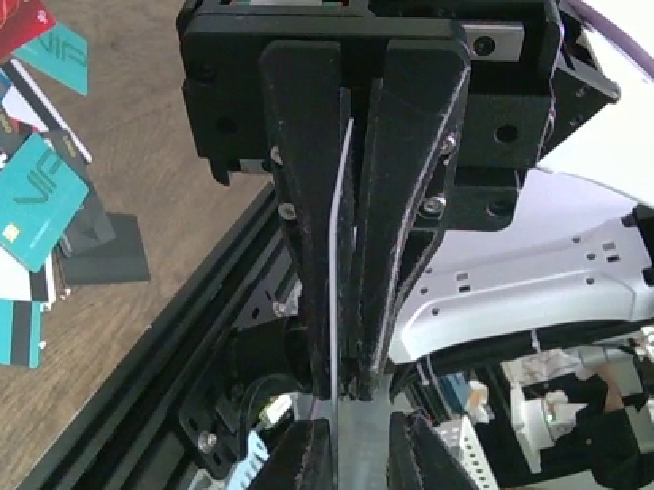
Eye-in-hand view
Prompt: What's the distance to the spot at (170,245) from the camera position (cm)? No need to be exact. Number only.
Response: 52

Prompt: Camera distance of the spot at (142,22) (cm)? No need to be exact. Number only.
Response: 59

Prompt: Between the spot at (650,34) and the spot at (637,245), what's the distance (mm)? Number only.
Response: 330

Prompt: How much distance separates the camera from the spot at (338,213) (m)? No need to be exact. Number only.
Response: 0.13

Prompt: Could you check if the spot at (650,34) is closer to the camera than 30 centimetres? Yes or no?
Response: No

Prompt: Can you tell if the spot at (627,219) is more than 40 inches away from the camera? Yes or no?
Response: No

